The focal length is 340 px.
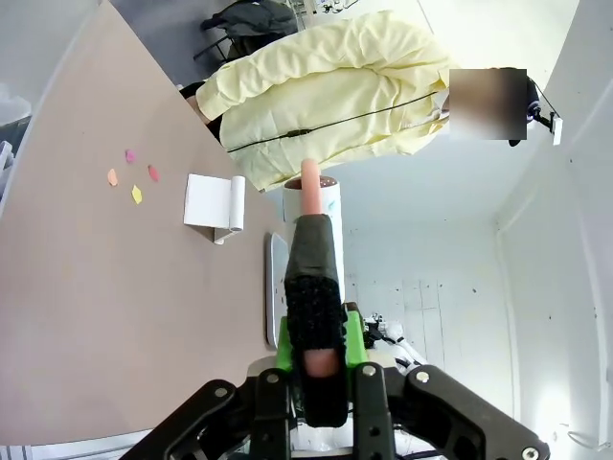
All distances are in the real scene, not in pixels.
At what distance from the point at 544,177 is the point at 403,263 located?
2016 millimetres

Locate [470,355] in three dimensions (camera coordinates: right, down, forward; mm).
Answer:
(1836, 1249, 3619)

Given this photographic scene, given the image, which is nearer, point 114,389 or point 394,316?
point 114,389

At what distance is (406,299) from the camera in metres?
3.988

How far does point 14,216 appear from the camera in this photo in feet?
0.857

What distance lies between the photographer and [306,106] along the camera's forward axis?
87.3 centimetres

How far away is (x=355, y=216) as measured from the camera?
13.496 ft

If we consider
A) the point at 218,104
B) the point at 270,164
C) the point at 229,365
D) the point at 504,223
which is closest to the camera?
the point at 229,365

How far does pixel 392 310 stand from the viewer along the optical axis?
13.122 feet

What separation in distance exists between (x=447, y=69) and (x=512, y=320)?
3581 millimetres

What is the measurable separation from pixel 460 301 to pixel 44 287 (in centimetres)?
410.4

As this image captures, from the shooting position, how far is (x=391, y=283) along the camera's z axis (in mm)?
4082

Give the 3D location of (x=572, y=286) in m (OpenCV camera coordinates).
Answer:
(2.018, 0.298, 2.158)

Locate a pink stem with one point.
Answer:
[311, 190]

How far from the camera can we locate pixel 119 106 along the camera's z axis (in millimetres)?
432

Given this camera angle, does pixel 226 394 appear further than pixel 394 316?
No

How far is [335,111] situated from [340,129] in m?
0.055

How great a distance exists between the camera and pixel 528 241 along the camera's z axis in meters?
2.945
